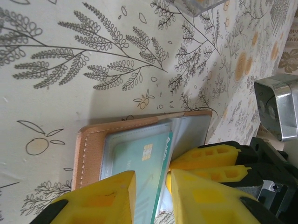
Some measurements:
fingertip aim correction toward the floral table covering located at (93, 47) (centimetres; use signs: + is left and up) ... [2.8, 6.3]
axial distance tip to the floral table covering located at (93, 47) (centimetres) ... 1.8
